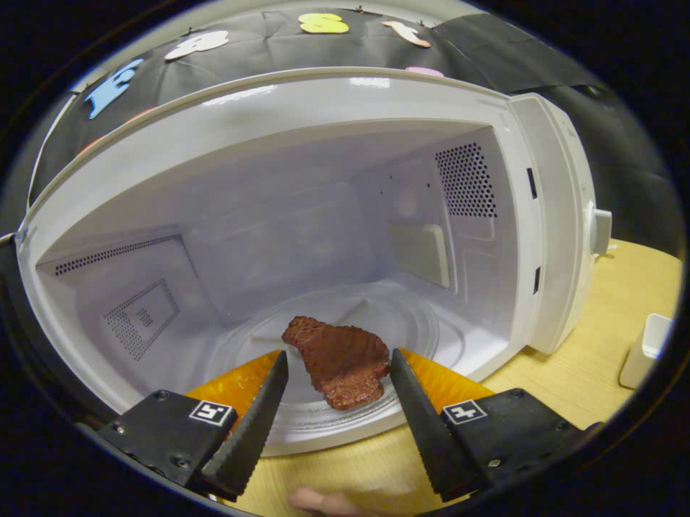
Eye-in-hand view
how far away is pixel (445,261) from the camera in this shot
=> 0.195 m from the camera.
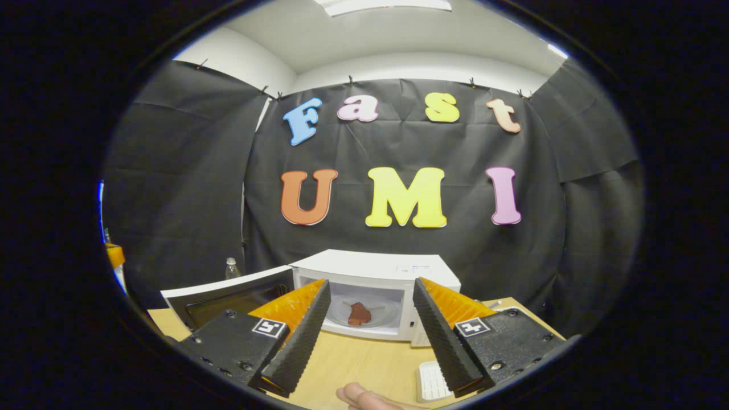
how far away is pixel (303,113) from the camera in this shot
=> 0.935 m from the camera.
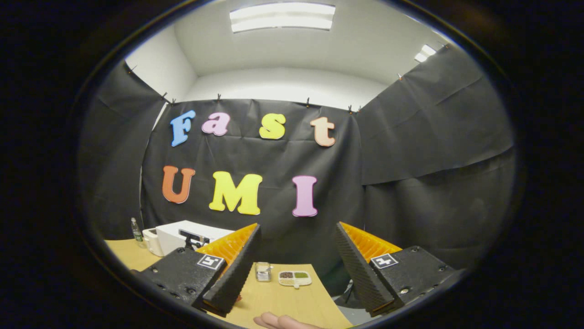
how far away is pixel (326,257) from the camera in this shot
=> 0.862 m from the camera.
